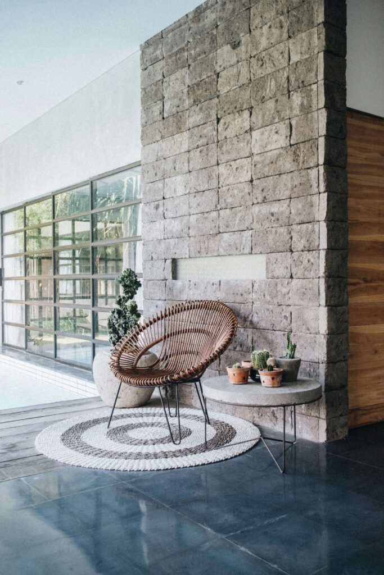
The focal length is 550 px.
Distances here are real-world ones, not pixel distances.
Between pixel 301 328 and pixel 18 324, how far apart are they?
626 cm

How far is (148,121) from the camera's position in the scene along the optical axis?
195 inches

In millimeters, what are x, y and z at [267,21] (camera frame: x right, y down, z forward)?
(512, -1809, 3764)

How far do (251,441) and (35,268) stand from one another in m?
5.58

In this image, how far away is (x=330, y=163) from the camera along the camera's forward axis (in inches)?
134

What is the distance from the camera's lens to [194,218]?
14.6ft

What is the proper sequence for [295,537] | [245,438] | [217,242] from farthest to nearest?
[217,242]
[245,438]
[295,537]

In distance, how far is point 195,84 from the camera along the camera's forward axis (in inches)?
175

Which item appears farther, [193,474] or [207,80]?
[207,80]

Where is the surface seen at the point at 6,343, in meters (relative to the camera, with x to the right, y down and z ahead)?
(-3.11, 0.95, 9.27)

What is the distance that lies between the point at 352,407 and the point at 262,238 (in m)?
1.29

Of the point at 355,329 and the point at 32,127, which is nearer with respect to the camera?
the point at 355,329

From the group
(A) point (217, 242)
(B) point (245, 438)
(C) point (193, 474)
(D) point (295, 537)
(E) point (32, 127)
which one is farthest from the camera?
(E) point (32, 127)

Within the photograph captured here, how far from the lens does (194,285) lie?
4457 mm

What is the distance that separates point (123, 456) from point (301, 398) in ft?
3.48

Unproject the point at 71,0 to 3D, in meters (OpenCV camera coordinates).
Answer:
(-0.95, -2.27, 4.38)

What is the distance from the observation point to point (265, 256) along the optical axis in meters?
3.84

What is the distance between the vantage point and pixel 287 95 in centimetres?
363

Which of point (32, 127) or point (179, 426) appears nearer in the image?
point (179, 426)

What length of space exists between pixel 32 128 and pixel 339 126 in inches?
212

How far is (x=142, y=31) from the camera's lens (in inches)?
190

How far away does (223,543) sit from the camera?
7.05 feet

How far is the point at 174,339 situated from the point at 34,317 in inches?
181
